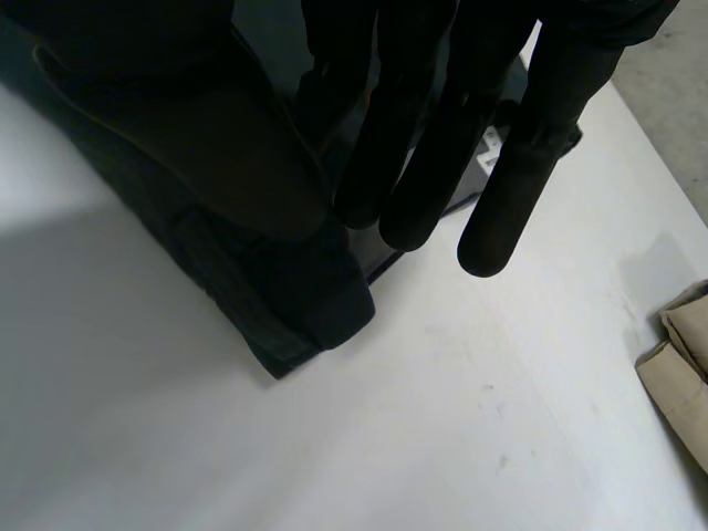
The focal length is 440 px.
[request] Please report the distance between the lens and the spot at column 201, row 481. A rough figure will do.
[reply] I'd say 13 centimeters.
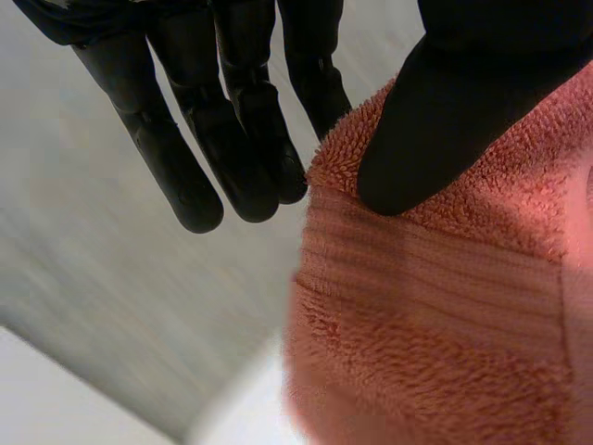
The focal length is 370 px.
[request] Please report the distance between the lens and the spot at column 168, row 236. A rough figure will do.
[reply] I'd say 57 centimeters.
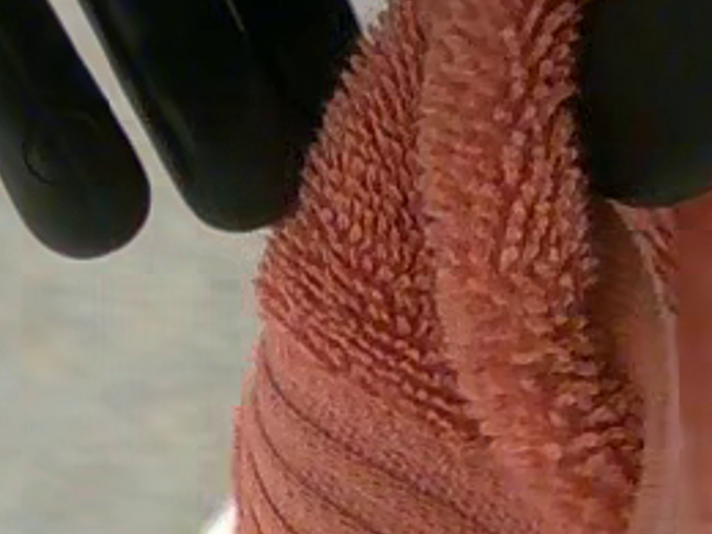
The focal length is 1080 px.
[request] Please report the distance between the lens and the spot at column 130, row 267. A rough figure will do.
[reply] I'd say 67 centimeters.
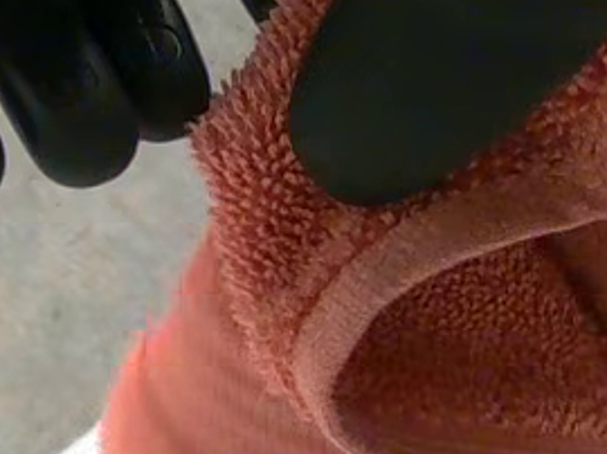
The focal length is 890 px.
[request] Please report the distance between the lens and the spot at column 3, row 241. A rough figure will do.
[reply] I'd say 69 centimeters.
